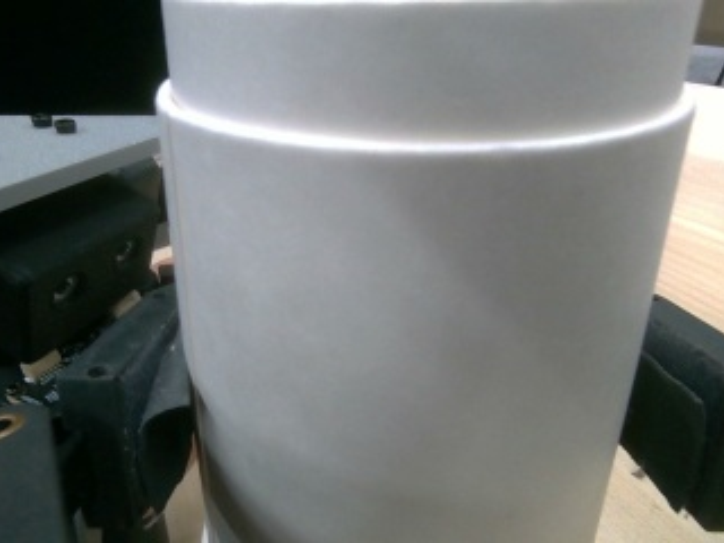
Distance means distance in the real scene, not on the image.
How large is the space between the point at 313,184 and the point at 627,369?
1.95 inches

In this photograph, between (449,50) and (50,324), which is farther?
(50,324)

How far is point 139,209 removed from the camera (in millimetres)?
130

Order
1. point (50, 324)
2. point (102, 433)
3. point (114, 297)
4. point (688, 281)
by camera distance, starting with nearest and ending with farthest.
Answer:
1. point (102, 433)
2. point (50, 324)
3. point (114, 297)
4. point (688, 281)

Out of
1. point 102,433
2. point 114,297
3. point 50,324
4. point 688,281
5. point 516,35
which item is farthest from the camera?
point 688,281

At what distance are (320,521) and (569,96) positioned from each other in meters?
0.06

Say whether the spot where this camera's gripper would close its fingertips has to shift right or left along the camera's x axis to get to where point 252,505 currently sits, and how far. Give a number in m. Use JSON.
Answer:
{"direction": "left", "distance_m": 0.021}

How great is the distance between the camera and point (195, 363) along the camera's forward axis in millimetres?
67

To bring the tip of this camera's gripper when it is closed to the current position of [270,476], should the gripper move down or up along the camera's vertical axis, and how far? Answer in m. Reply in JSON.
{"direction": "down", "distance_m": 0.020}

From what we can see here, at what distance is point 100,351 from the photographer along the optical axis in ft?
0.22

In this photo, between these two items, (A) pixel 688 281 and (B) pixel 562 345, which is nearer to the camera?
(B) pixel 562 345

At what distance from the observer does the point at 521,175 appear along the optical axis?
45 millimetres

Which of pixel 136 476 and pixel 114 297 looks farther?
pixel 114 297

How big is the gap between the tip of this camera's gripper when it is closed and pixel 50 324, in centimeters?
8.0

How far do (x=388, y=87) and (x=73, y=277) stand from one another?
10.3 cm

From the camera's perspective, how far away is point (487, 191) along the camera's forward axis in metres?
0.04

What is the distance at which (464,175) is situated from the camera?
0.144ft

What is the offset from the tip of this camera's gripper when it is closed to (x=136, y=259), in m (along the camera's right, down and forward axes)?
(-0.071, -0.010, 0.027)

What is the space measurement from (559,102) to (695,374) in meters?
0.05

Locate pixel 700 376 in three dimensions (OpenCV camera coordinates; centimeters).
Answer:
(4.8, 1.5, 7.1)

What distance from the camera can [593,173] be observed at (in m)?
0.05

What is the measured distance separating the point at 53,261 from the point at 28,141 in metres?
0.03

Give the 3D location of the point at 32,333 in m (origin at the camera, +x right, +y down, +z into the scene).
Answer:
(-0.075, 0.014, 0.110)

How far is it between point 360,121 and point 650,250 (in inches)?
1.50

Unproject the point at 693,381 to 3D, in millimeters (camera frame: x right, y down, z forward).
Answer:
(48, 16, 72)

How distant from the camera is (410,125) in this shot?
4.3 cm

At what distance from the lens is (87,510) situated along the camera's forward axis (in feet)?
0.21
